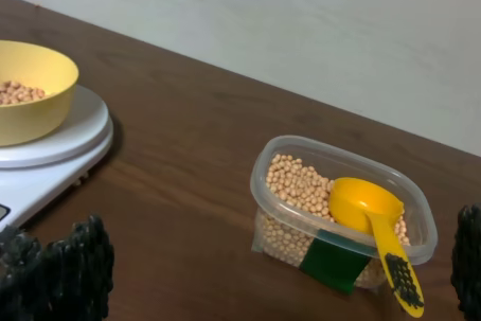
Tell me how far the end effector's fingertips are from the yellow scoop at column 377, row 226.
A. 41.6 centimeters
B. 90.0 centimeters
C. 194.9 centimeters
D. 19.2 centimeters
D
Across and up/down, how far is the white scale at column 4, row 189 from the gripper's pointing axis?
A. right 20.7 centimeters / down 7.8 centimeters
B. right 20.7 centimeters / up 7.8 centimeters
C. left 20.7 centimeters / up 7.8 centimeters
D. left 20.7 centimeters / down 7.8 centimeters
D
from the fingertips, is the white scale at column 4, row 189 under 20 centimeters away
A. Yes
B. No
B
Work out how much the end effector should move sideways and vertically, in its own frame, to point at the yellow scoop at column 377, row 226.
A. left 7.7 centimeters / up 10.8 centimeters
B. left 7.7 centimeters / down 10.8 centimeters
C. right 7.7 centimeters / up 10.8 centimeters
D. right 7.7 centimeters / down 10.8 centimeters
D
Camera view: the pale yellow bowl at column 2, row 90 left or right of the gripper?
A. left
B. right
A
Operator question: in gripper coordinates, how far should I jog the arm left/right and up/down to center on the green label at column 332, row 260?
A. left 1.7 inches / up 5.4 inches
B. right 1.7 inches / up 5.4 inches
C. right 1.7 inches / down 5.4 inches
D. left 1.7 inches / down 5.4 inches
C
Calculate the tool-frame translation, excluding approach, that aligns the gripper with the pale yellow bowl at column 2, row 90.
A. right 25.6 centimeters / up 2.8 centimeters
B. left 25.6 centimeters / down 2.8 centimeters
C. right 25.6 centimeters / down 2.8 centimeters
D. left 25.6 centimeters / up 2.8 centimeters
B
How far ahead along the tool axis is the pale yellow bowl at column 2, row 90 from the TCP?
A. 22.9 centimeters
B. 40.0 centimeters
A
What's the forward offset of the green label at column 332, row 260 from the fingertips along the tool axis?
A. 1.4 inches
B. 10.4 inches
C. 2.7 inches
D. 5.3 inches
D
